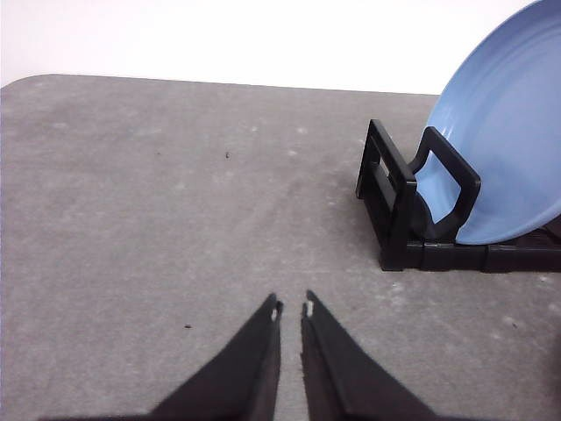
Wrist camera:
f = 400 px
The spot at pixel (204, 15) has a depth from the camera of 0.644 meters.
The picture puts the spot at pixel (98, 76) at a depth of 0.681 meters.
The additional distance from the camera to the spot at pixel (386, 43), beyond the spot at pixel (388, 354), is 0.431 meters.
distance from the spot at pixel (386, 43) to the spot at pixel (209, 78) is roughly 0.308 meters
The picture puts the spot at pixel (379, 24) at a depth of 0.660 meters.
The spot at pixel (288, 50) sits 0.678 meters from the camera.
